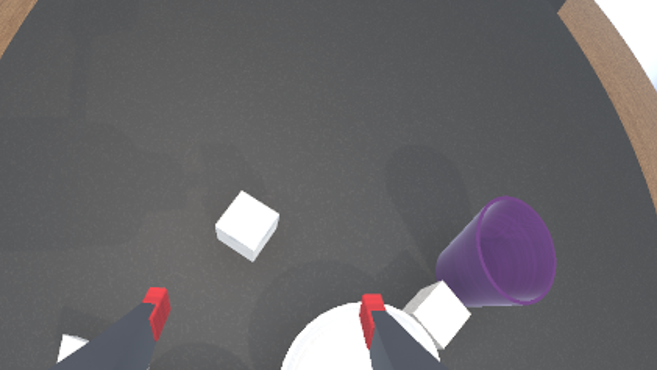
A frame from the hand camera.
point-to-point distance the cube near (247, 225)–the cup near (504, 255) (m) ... 0.225
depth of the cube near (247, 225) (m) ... 0.248
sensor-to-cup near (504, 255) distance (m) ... 0.290
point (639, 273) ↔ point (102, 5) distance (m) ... 0.854
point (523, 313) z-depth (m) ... 0.304
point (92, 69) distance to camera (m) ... 0.324
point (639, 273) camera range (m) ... 0.377
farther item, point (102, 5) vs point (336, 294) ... point (102, 5)
